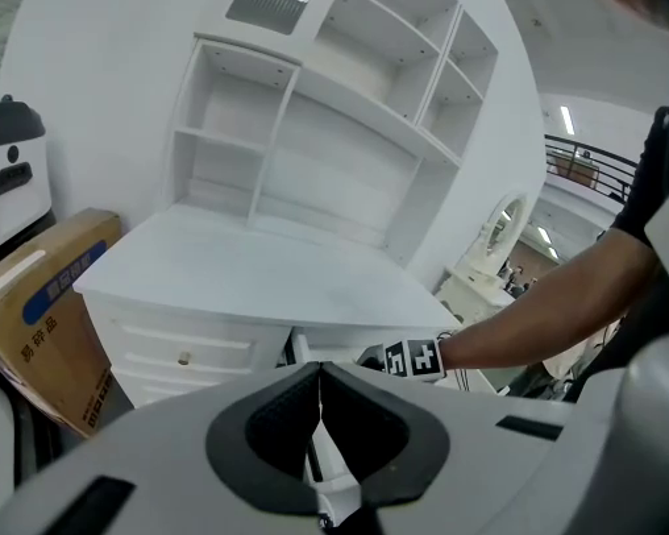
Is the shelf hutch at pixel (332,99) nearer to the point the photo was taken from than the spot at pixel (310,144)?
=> yes
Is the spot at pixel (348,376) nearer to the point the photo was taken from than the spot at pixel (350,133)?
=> yes
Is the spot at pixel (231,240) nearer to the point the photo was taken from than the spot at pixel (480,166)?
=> yes
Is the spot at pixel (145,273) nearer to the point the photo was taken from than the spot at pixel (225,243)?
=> yes
